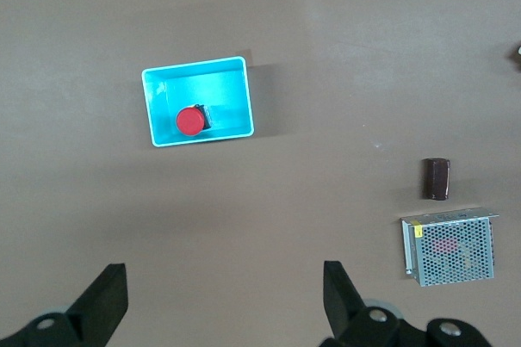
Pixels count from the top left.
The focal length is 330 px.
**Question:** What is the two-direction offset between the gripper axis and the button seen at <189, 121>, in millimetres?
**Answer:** left 70 millimetres and up 67 millimetres

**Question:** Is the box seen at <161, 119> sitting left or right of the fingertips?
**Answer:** left

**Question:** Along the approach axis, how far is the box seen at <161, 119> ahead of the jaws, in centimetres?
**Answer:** 34.1 centimetres

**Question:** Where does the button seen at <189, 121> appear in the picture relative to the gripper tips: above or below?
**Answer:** above

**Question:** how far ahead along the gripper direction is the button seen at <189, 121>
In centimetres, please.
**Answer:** 30.0 centimetres

